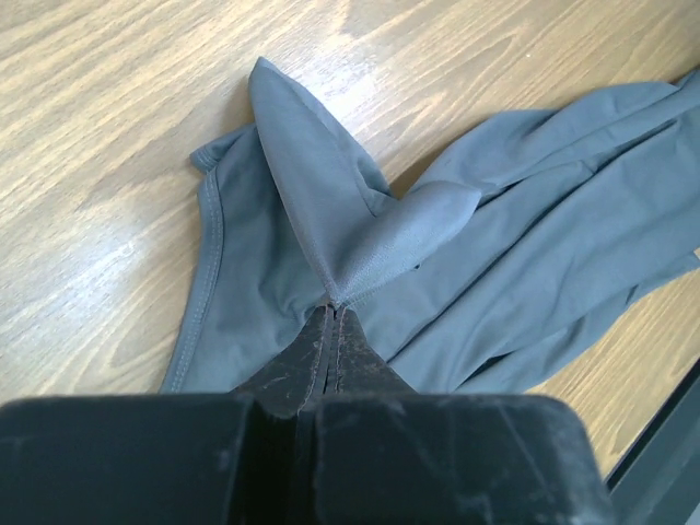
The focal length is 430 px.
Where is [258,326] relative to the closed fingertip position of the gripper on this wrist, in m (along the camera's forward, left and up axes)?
(0.118, 0.053, -0.020)

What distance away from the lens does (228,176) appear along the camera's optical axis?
250mm

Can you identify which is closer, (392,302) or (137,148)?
(137,148)

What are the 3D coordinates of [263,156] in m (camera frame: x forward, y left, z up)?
(0.255, 0.054, 0.067)

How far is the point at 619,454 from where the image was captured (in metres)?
0.420

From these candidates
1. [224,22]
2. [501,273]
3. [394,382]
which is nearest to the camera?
[394,382]

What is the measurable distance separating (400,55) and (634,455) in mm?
442

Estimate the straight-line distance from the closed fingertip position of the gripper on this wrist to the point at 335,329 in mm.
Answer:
31

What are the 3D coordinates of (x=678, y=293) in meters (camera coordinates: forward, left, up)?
(0.431, -0.332, -0.025)

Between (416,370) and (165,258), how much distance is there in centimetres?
18.1

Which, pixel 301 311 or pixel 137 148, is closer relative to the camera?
pixel 137 148

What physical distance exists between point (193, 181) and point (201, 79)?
58 millimetres

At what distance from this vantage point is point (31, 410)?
0.033 meters

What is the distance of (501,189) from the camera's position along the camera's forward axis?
0.322 meters

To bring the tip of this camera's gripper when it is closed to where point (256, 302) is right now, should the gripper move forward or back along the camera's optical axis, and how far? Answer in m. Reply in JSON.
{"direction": "forward", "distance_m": 0.117}

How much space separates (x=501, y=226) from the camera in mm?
324

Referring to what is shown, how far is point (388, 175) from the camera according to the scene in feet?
0.965

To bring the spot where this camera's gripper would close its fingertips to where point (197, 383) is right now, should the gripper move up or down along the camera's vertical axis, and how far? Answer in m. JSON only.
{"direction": "down", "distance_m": 0.053}

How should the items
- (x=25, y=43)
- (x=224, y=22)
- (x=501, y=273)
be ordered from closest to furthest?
(x=25, y=43)
(x=224, y=22)
(x=501, y=273)

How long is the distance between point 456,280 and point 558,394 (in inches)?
6.39

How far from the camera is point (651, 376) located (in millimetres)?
427

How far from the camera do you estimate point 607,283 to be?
0.362 m

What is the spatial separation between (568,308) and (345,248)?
255 millimetres

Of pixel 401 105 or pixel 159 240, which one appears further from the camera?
pixel 401 105

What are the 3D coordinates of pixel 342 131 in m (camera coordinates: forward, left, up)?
(0.265, 0.006, 0.085)

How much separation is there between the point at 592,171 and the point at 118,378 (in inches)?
14.92

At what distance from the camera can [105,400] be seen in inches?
1.33
